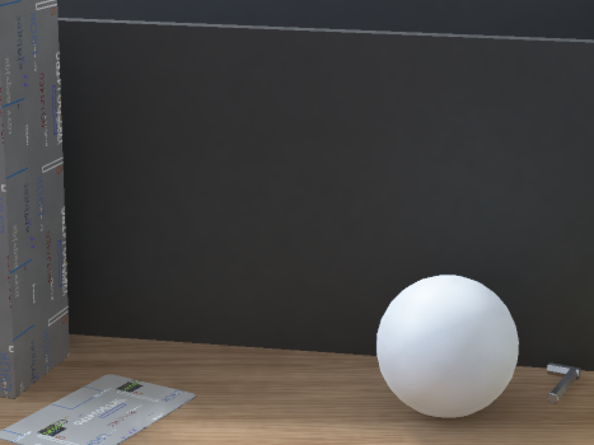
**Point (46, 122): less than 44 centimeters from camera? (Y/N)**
N

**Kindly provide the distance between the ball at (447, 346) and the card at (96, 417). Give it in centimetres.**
The estimated distance from the card at (96, 417) to the ball at (447, 346) is 16.7 centimeters.

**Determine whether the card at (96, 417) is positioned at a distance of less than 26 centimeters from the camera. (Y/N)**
N

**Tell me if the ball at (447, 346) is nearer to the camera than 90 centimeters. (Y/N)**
Y

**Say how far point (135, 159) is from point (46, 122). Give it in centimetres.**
The segment joining point (135, 159) and point (46, 122) has a length of 6.2 centimeters.

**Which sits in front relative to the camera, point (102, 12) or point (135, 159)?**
From the camera's viewpoint, the closer of point (102, 12) and point (135, 159) is point (135, 159).

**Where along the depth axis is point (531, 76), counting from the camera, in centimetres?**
Point (531, 76) has a depth from the camera of 67.2 centimeters.

